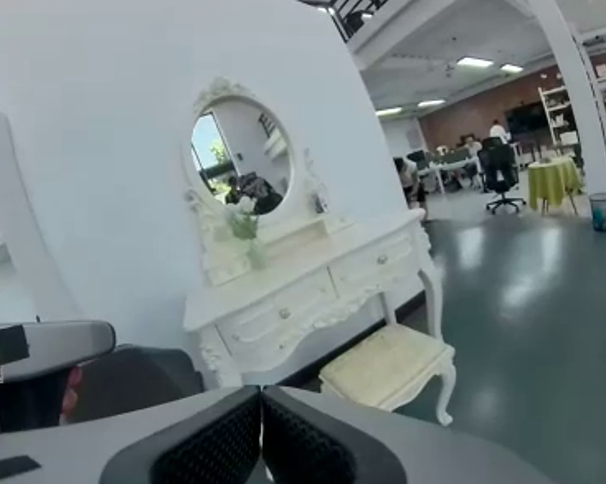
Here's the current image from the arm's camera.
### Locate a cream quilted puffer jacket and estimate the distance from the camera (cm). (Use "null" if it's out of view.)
null

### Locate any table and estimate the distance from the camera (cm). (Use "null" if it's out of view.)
<306, 283>, 78 cm

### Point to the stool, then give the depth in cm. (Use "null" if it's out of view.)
<392, 365>, 70 cm

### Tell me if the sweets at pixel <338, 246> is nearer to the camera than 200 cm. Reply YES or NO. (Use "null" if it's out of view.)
null

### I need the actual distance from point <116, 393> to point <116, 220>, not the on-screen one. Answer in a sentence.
The estimated distance from point <116, 220> to point <116, 393> is 69 cm.

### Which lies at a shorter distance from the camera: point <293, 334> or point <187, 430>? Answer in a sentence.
In this photo, of point <293, 334> and point <187, 430>, the one closer to the camera is point <187, 430>.

